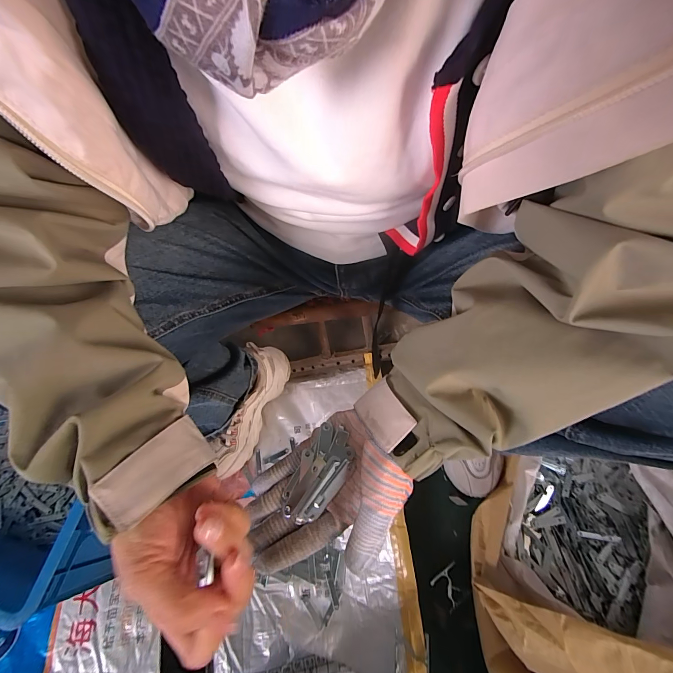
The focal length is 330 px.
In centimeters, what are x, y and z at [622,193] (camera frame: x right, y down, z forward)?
(15.0, -7.5, 17.4)

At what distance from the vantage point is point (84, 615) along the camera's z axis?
54.1cm

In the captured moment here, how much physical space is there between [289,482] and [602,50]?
11.52 inches

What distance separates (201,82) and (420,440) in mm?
247

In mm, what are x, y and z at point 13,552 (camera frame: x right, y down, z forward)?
(-531, 355, 545)

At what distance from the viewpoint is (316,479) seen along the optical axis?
0.26 metres

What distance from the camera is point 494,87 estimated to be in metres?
0.14

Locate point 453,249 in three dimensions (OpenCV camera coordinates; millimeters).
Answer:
(129, -95, 365)

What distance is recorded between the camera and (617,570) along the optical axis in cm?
49.7

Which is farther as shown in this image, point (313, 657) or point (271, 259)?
point (313, 657)

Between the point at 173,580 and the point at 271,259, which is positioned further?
the point at 271,259

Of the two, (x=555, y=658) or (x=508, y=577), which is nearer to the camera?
(x=555, y=658)

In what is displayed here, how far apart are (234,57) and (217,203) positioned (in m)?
0.29

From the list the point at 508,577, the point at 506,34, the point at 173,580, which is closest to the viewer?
the point at 506,34

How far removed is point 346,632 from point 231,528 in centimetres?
49.7

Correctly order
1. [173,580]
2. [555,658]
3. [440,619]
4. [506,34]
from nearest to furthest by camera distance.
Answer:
1. [506,34]
2. [173,580]
3. [555,658]
4. [440,619]

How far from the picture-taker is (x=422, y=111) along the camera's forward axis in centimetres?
16.8

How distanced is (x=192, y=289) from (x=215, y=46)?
0.864 feet

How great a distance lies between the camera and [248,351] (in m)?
0.59

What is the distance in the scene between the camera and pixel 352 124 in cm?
16.8

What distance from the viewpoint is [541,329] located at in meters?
0.22

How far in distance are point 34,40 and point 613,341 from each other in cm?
31.6

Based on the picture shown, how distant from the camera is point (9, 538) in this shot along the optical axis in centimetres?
55.9
